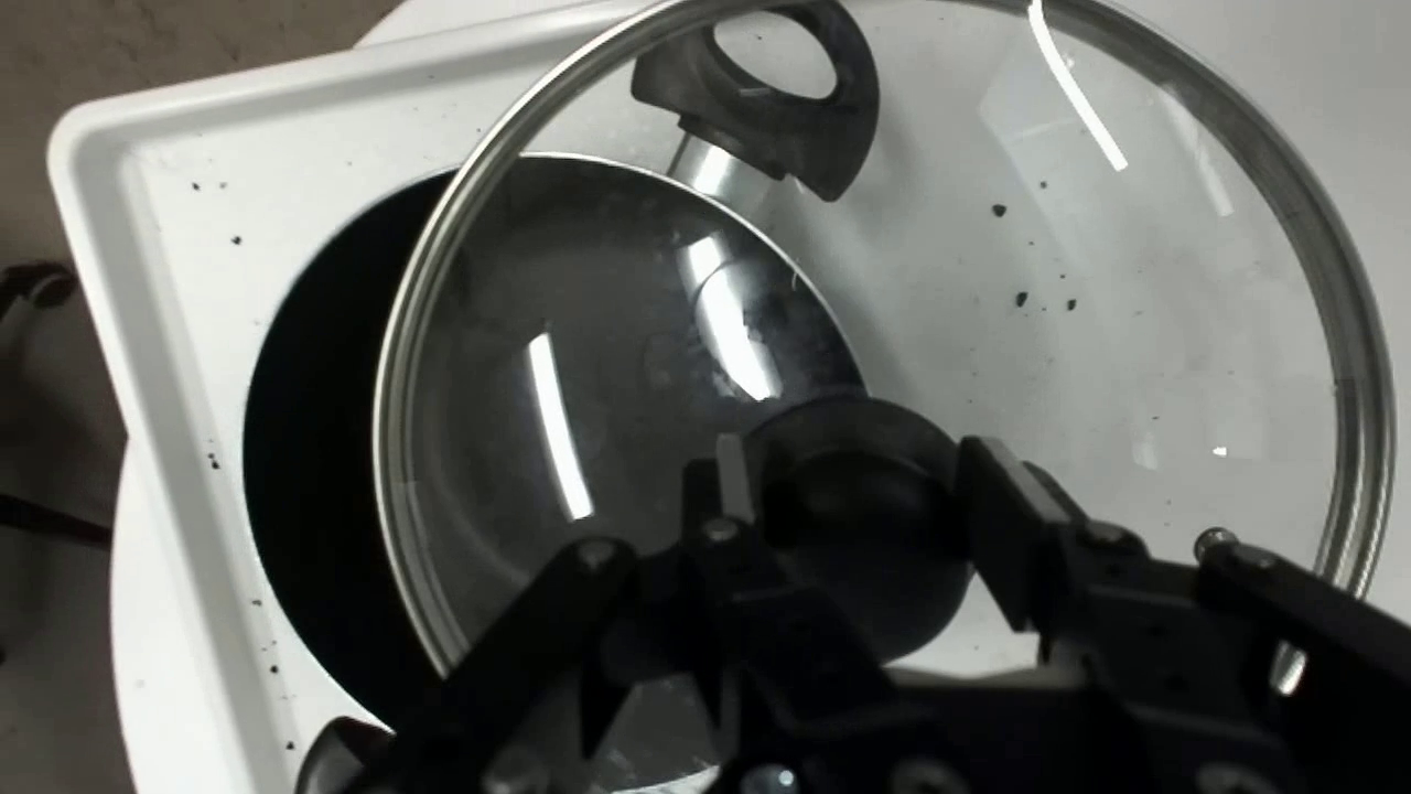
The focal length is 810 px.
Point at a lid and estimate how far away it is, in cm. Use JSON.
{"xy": [1016, 240], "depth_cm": 36.0}
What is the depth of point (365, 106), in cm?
37.9
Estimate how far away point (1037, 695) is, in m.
0.095
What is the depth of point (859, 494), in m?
0.154
